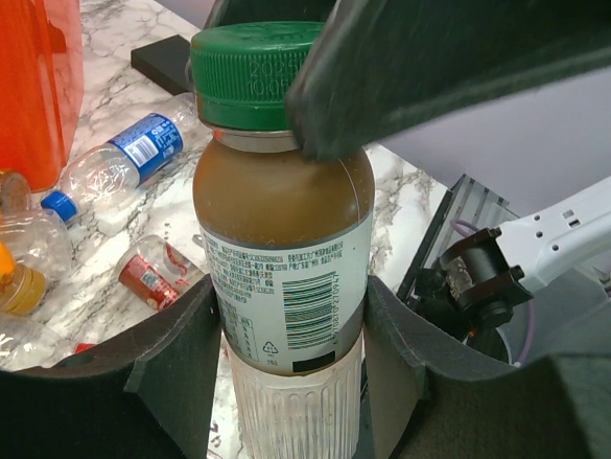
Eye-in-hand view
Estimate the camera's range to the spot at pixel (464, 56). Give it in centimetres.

Approx. 7.0 centimetres

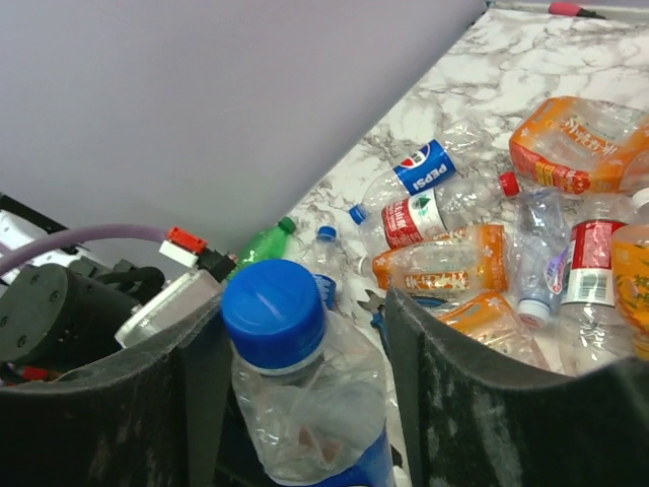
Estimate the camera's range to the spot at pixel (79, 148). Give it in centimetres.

Approx. 59.3 centimetres

